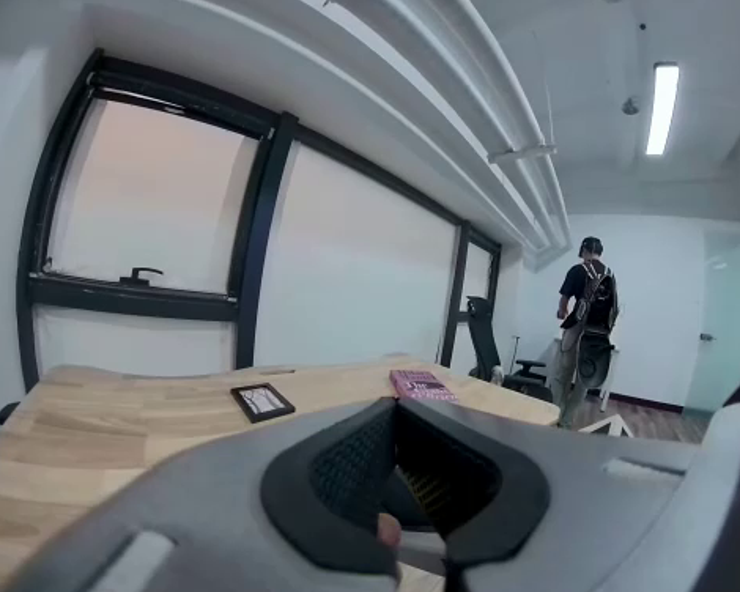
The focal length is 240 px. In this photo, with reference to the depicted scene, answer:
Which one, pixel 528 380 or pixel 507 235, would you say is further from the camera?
pixel 507 235

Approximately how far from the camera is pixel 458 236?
81.79 inches

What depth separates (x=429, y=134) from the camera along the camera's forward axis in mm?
1176

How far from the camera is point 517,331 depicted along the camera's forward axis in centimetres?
274.7

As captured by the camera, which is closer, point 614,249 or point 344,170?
point 344,170

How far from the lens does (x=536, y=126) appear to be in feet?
2.96

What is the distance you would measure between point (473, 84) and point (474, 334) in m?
1.52

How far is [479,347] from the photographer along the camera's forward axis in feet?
5.25

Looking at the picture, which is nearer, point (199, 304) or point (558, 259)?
point (199, 304)

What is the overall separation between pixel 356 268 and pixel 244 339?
734mm

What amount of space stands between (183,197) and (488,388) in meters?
1.46

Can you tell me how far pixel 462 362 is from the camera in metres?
2.39

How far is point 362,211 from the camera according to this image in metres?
1.39

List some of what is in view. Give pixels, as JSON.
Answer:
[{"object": "person", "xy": [584, 326]}]

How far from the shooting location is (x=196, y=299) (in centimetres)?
86.5

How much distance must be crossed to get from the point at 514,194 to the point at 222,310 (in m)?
2.27

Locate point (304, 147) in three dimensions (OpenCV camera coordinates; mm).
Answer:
(-350, -760, 1087)

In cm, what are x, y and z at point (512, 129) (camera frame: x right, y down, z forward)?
(79.2, -94.7, 102.6)
